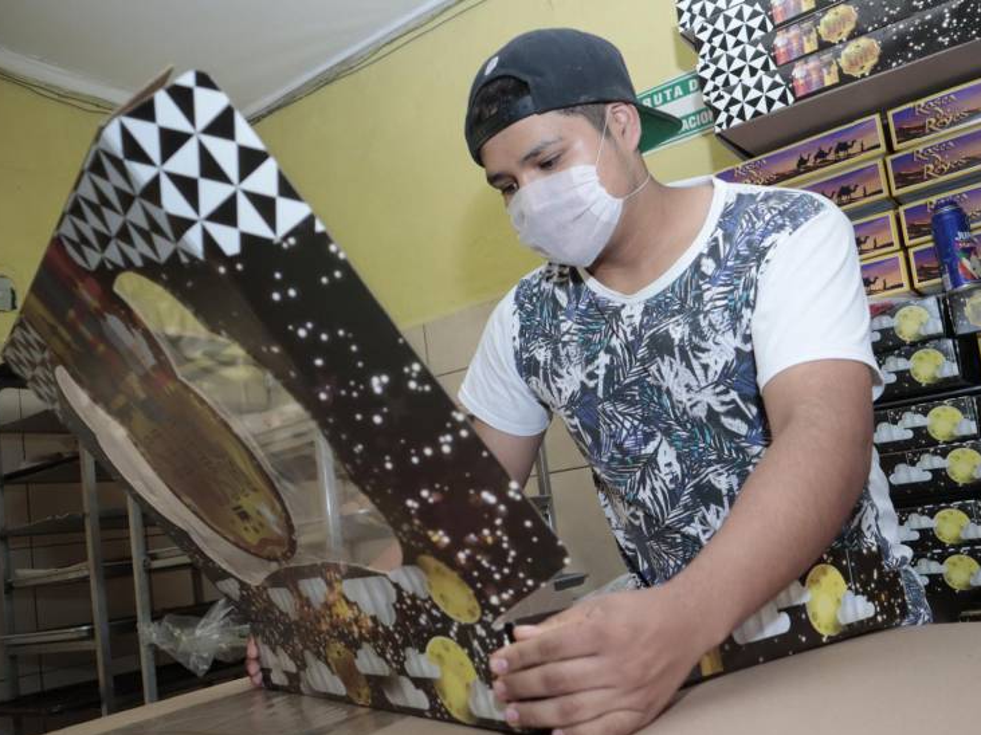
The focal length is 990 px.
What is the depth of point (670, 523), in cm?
118.6
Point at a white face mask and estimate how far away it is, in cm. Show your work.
Position in the image: (569, 213)
Edge pixels: (520, 240), (647, 173)
Size in the image = sqrt((647 - 520)**2 + (240 - 173)**2) = 144 px
Real size ~ 18.0 cm
Depth = focal length * real size / size in the image = 990 * 18.0 / 144 = 123.8 cm
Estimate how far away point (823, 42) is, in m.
1.86
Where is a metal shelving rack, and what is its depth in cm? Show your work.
Position in the image: (71, 573)
Edge pixels: (20, 382), (112, 710)
Size in the image = sqrt((112 - 20)**2 + (710 - 382)**2) = 341 px
Real size ~ 89.5 cm
Depth = focal length * real size / size in the image = 990 * 89.5 / 341 = 259.8 cm
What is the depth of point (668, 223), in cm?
122.5
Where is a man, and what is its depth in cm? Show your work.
Position in the image: (668, 384)
Edge pixels: (604, 40), (711, 647)
Size in the image = sqrt((711 - 604)**2 + (647 - 40)**2) = 616 px
Real size ~ 71.9 cm
Depth = focal length * real size / size in the image = 990 * 71.9 / 616 = 115.6 cm
